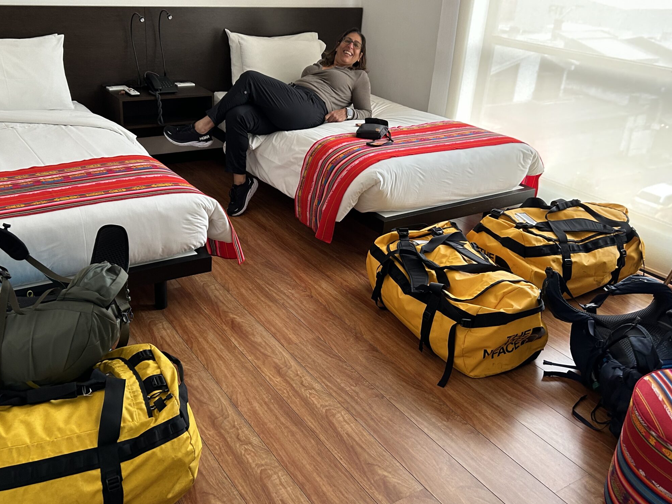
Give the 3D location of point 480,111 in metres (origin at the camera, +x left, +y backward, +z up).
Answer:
(-0.91, -3.98, 0.89)

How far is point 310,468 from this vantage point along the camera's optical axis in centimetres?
181

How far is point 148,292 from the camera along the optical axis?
8.63 feet

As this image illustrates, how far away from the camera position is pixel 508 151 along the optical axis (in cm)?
328

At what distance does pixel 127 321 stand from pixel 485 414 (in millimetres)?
1174

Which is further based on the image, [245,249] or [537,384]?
[245,249]

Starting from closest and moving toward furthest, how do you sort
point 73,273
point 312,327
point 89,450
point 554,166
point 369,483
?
point 89,450 < point 369,483 < point 73,273 < point 312,327 < point 554,166

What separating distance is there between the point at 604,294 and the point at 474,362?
22.1 inches

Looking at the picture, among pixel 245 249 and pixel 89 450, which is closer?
pixel 89 450

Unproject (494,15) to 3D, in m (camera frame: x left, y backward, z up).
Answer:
(-0.94, -3.76, 1.42)

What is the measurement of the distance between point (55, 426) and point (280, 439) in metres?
0.68

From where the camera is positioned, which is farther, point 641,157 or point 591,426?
point 641,157

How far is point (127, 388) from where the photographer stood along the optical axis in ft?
5.18

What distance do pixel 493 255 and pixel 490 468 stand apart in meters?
1.14

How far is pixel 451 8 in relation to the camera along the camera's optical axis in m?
3.83

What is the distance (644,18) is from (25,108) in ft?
10.2

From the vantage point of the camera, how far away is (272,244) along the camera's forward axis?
315 centimetres

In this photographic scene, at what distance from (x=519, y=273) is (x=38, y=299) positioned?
6.19 feet

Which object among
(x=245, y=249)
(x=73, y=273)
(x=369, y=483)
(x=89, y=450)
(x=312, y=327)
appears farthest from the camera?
(x=245, y=249)

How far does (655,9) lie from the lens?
9.72 feet

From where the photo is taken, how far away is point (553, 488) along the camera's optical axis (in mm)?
1818

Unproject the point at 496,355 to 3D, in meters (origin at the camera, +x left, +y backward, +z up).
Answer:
(-0.55, -2.22, -0.36)

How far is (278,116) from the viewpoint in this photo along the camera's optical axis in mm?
3344
